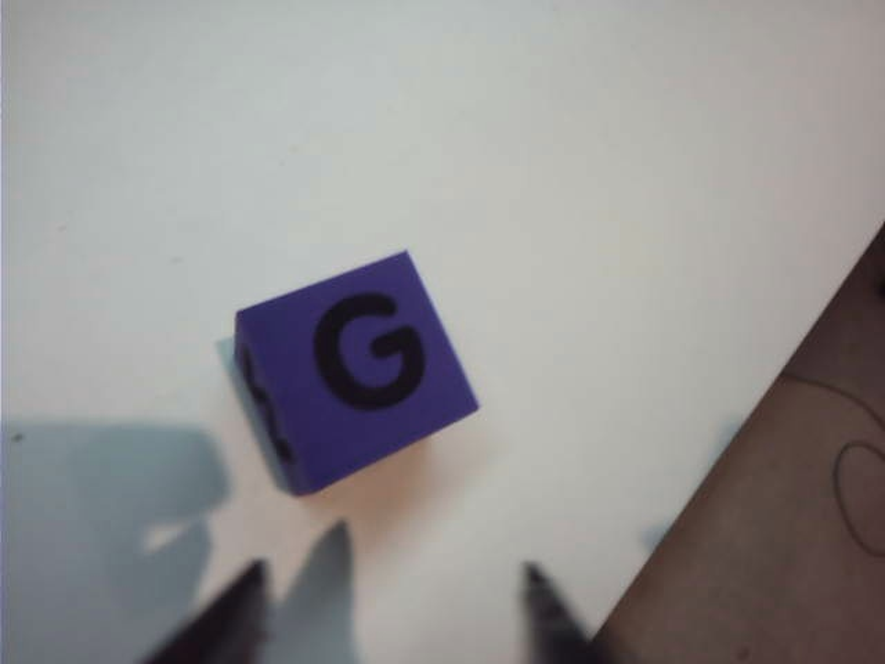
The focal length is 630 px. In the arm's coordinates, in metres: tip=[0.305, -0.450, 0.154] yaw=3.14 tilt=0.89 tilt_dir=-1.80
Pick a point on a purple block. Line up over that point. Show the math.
Purple block: at (349, 363)
Going straight down, the gripper lands at: (324, 573)
Gap right in the picture ≈ -0.004 m
Gap up in the picture ≈ 0.052 m
Picture right, in the arm's axes = (cos(yaw), sin(yaw)) = (cos(3.14), sin(3.14)) = (-1.000, 0.002)
Picture up, in the arm's axes = (-sin(yaw), cos(yaw)) = (-0.002, -1.000)
Move = gap right × picture right + gap up × picture up = -0.004 × (-1.000, 0.002) + 0.052 × (-0.002, -1.000) = (0.004, -0.052) m
New position = tip + move = (0.305, -0.450) + (0.004, -0.052) = (0.309, -0.502) m
Distance to move = √(0.004² + (-0.052)²) = 0.052 m
Lined up to begin with (within 0.02 m)? 0.052 ≥ 0.02, so no
